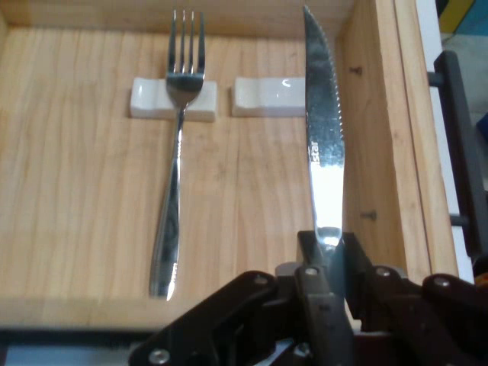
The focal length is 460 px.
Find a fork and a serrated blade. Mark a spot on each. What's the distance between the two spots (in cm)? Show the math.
Fork: pixel (184, 83), depth ≈ 39.0 cm
Serrated blade: pixel (322, 117), depth ≈ 18.9 cm
Difference across the image ≈ 10.1 cm
Depth difference = 39.0 − 18.9 = 20.1 cm
Straight-line distance = √(difference across the image² + depth difference²) = √(10.1² + 20.1²) = 22.5 cm
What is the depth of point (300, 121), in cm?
41.4
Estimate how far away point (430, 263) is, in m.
0.286
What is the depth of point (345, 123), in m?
0.413
